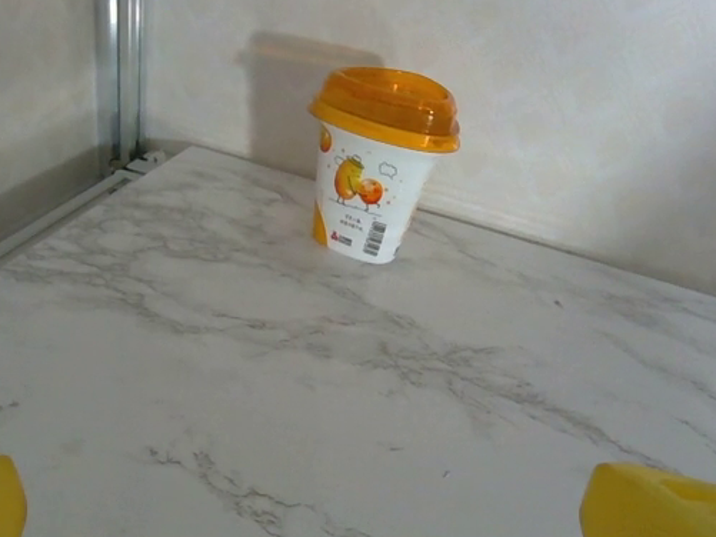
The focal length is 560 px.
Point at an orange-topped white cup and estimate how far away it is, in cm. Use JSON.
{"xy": [383, 163], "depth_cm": 34.2}
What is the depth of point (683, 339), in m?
0.39
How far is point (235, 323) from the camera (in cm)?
32.1
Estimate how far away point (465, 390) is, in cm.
30.5
